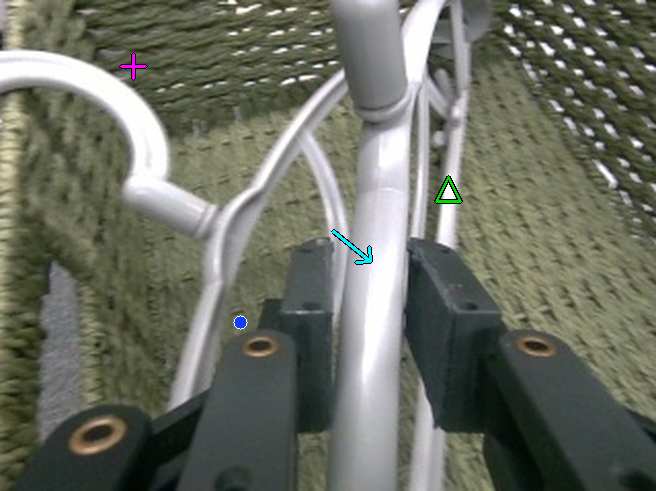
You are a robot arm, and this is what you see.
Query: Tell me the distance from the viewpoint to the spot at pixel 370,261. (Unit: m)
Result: approx. 0.092 m
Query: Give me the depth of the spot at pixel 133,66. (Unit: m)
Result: approx. 0.226 m
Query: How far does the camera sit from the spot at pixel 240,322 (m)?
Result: approx. 0.213 m
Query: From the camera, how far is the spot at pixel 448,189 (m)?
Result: approx. 0.226 m
